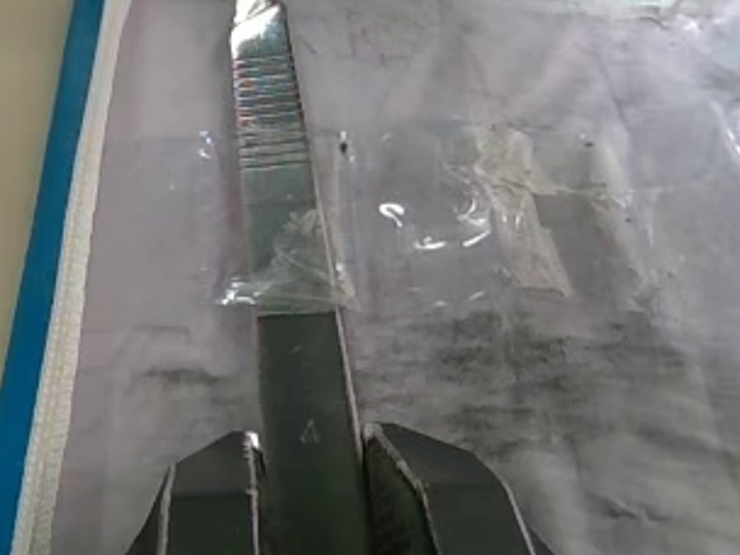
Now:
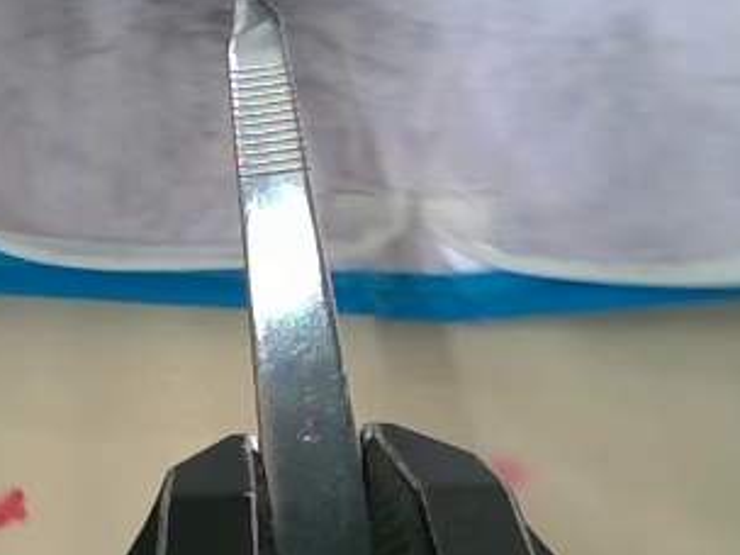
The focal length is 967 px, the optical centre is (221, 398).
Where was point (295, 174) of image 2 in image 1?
moved
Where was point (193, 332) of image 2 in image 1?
out of view
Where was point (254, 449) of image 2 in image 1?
on the gripper
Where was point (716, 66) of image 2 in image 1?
out of view
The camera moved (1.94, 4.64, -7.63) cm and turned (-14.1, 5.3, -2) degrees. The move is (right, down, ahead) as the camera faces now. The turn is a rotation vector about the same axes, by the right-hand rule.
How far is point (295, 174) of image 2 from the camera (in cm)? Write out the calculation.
Match in image 1: it moved, so can't triangulate
Depth by eye: about 12.2 cm
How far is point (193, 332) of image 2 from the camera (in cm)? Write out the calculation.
Match in image 1: out of view, so can't triangulate
Depth by eye: about 16.5 cm
